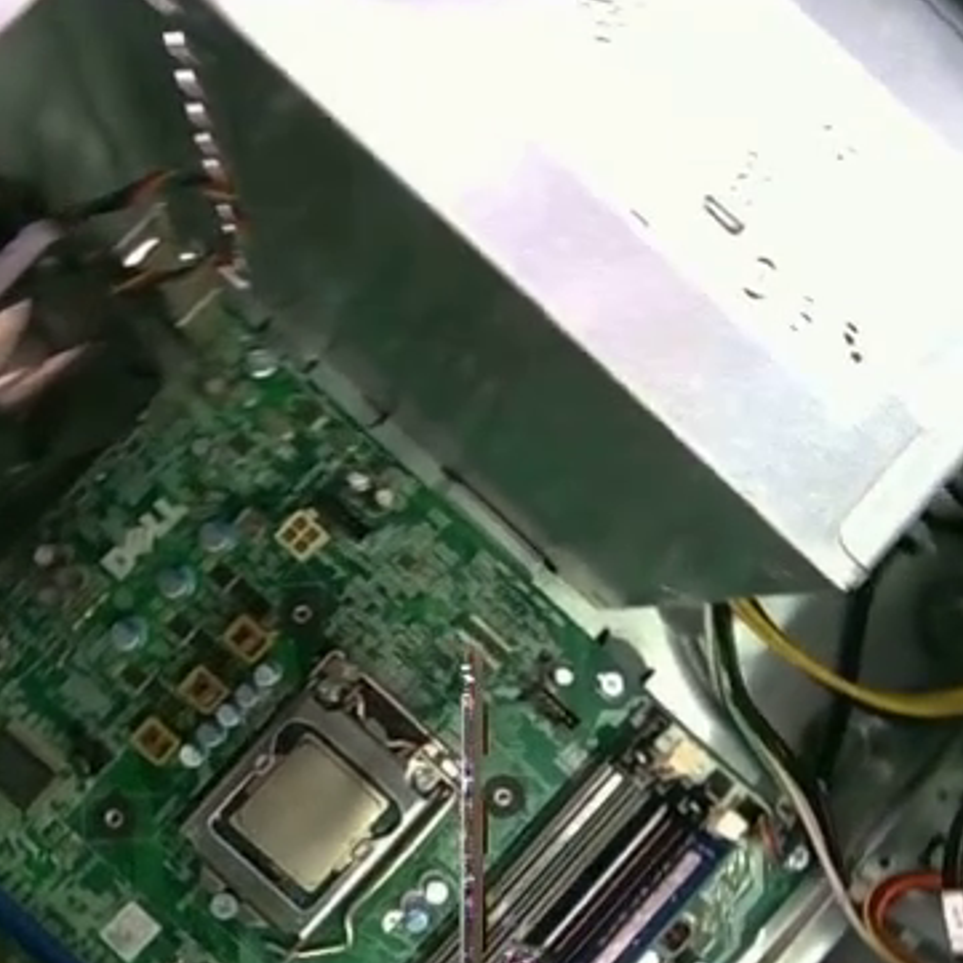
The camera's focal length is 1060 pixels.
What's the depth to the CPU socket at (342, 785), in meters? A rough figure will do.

Close to 0.29 m.

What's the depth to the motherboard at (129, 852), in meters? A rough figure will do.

Close to 0.29 m.

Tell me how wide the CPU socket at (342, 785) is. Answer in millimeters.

66 mm or so.

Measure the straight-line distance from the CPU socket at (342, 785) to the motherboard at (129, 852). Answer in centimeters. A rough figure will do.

6 cm or so.

